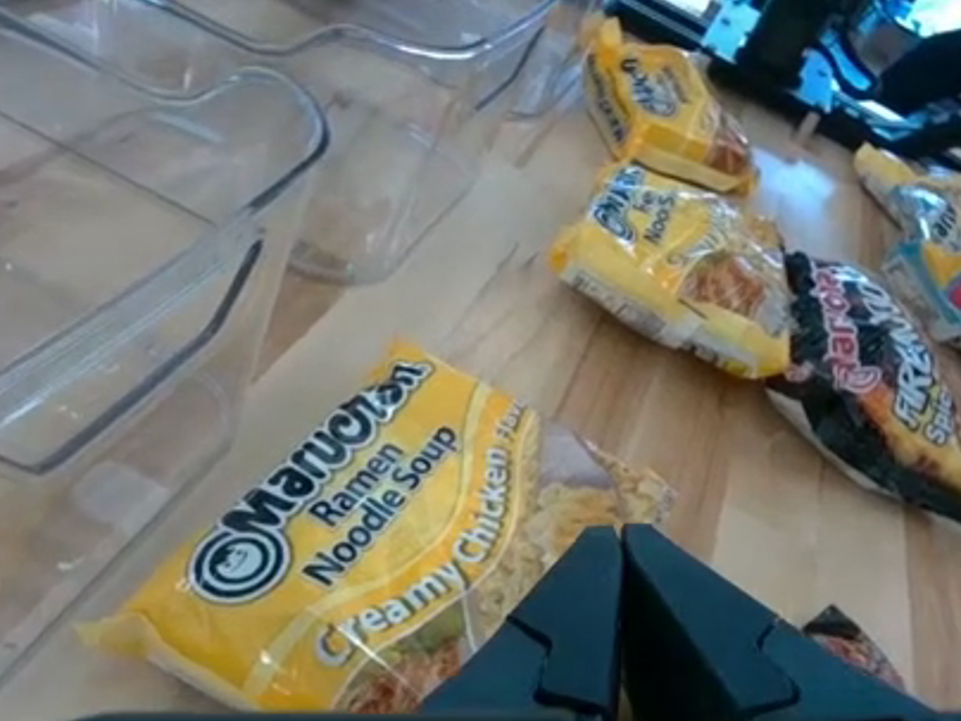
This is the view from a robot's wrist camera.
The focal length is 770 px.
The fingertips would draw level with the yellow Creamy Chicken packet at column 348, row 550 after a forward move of 78 millimetres.
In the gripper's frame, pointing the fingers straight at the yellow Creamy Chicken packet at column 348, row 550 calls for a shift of 61 millimetres left and 42 millimetres down.
